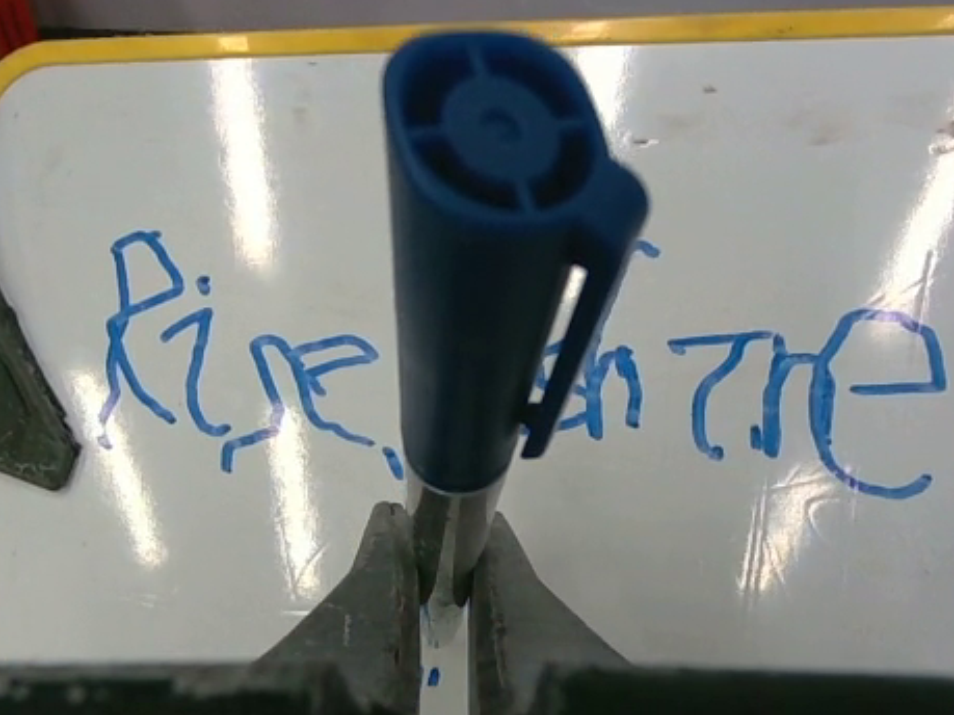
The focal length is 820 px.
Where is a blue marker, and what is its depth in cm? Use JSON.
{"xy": [485, 233], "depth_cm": 4.5}
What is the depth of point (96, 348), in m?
0.21
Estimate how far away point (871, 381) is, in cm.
17.8
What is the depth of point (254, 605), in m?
0.20
